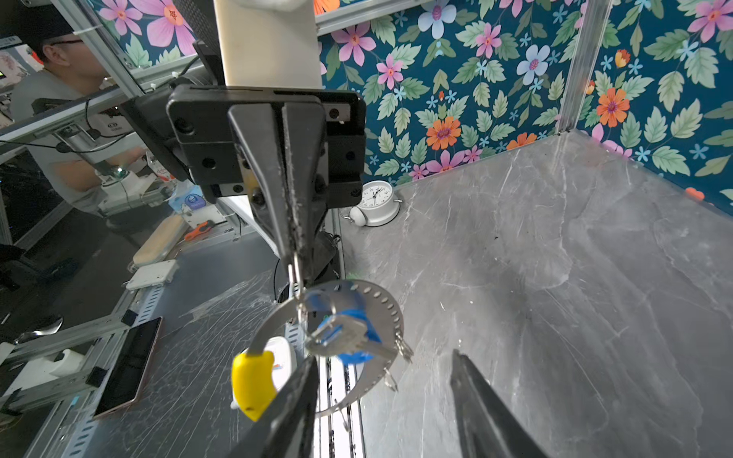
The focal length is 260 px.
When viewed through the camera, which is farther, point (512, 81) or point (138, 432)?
point (512, 81)

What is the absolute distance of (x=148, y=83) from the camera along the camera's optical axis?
51.1 centimetres

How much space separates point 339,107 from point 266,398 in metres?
0.139

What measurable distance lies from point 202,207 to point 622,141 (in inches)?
45.09

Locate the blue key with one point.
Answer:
[343,334]

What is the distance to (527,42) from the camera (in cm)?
64.4

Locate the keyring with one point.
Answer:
(386, 307)

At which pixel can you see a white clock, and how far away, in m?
(376, 202), 0.636 m

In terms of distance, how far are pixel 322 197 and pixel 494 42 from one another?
687mm

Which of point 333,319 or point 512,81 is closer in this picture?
point 333,319

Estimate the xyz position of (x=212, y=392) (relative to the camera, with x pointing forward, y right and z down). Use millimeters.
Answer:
(440, -295, 275)

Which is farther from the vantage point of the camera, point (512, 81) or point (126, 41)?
point (512, 81)

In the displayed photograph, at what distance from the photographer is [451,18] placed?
57.9 cm

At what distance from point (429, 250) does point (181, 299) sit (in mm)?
585

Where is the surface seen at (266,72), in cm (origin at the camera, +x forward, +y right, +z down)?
(13.6, -6.2, -7.3)

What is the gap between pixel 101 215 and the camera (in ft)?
3.557

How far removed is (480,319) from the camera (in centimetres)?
43.5

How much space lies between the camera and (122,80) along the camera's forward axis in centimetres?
49.5

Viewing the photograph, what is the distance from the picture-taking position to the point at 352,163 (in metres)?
0.172

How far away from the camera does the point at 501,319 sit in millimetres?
430
